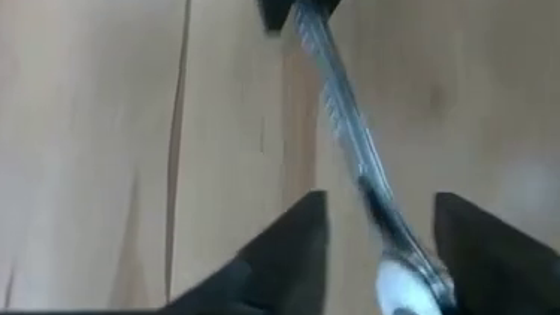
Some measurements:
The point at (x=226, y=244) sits 14.4cm from the camera.
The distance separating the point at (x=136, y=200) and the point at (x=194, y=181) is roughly 2.0cm.
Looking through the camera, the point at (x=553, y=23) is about 12.3cm away.
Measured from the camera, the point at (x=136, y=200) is 15.6cm away.
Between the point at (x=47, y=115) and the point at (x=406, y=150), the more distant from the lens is the point at (x=47, y=115).
